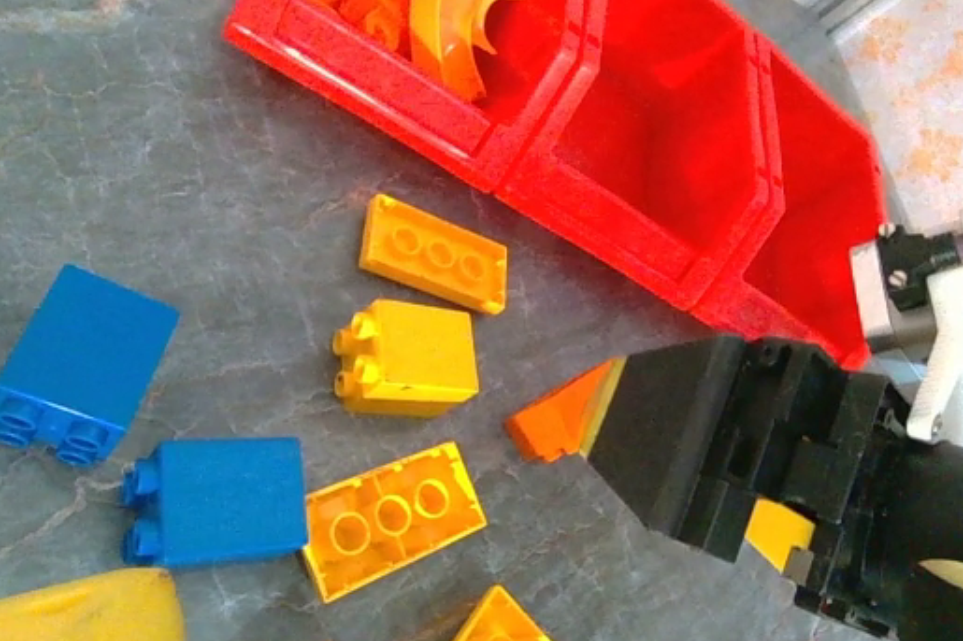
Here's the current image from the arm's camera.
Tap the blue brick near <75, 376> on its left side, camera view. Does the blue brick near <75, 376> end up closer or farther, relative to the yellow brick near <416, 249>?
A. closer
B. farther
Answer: A
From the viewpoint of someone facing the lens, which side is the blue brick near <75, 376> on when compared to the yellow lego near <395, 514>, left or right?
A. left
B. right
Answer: B
